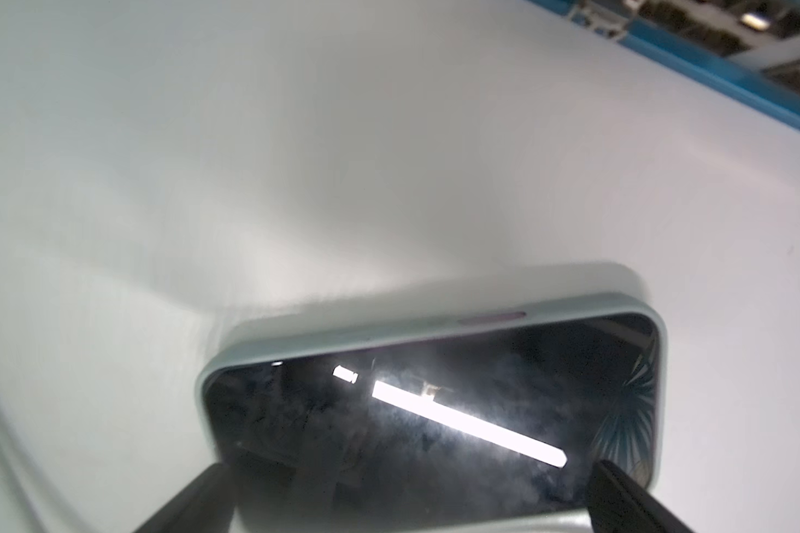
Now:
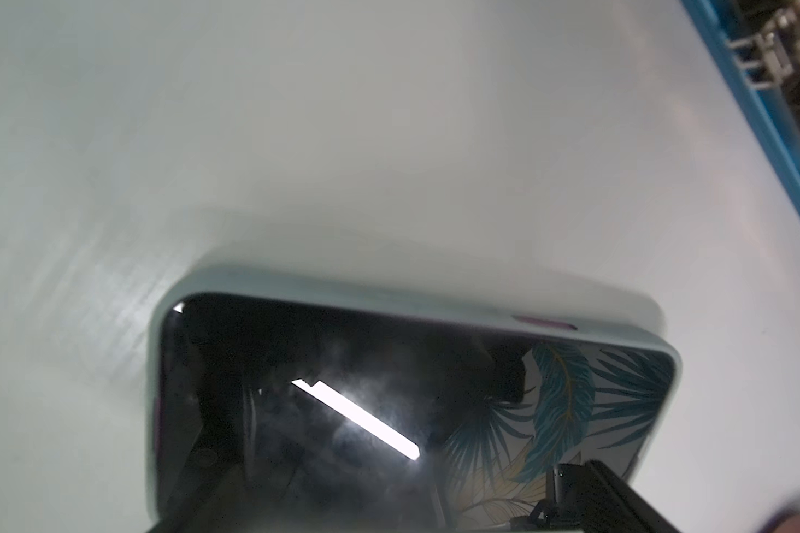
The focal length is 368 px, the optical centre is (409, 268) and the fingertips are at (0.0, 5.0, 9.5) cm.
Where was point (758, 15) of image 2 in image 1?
out of view
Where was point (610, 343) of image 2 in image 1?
[565, 319]
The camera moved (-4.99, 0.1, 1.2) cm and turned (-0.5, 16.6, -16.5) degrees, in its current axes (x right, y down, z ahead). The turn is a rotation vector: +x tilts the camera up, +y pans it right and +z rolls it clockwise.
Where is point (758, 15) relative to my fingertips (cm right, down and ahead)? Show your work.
In image 1: out of view, so can't triangulate
Estimated depth ≈ 8.5 cm
Right of the camera ≈ 8.1 cm
Down from the camera ≈ -5.5 cm
Offset = (right, down, depth) − fingertips = (8.1, -5.5, 8.5) − (0.0, 5.0, 9.5) = (8.1, -10.5, -1.0) cm
If I closed now, would that point be between the fingertips? no
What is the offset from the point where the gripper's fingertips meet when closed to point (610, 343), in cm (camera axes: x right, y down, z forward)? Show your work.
In image 1: (565, 319)
Lens distortion: small
With the camera's turn undone = (565, 319) rotated by (0.5, -16.6, 16.5) degrees = (433, 337)
Disparity in x = 433 − 610 = -177 px
Pixels from centre = 433 − 409 = 24 px
Depth = (focal length × move right − pixels from centre × move ahead) ÷ disparity = (368 × (-4.99) − 24 × 1.2) ÷ (-177) = (-1836.32 − 28.8) ÷ (-177) = -1865.12 ÷ (-177) = 10.5 cm
Right of the camera ≈ 5.7 cm
Down from the camera ≈ 2.0 cm
Offset = (right, down, depth) − fingertips = (5.7, 2.0, 10.5) − (0.0, 5.0, 9.5) = (5.7, -3.0, 1.0) cm
If I closed now, would that point be between the fingertips? no
